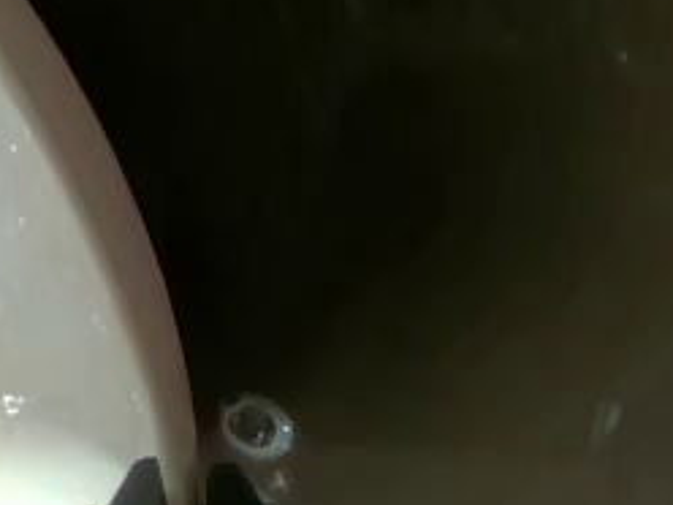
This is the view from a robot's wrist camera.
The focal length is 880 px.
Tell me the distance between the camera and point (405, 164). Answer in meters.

In camera coordinates, point (405, 164) has a depth of 0.093 m.

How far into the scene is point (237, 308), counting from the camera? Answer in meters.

Relative to the camera, point (237, 308) sits at a depth of 0.104 m.

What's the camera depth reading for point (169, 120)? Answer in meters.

Point (169, 120) has a depth from the camera of 0.097 m.

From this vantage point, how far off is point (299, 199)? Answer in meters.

Along the camera's viewing axis, point (299, 199) is 0.097 m out.

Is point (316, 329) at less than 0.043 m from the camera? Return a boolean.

False

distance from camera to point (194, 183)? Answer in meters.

The image puts point (194, 183) at a depth of 0.099 m.

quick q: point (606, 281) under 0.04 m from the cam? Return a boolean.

False

